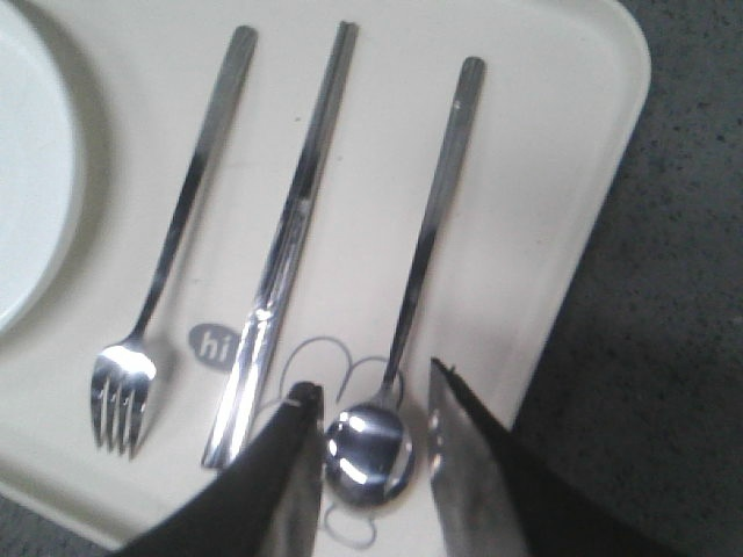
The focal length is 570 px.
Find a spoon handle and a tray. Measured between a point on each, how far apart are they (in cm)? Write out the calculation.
Spoon handle: at (473, 69), depth ≈ 22.9 cm
Tray: at (569, 63), depth ≈ 22.5 cm
Gap across the image ≈ 3.7 cm
Depth gap = 22.9 − 22.5 = 0.4 cm
Total distance = √(gap across the image² + depth gap²) = √(3.7² + 0.4²) = 3.7 cm
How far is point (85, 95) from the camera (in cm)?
24.9
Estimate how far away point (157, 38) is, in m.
0.248
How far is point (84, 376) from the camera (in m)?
0.236
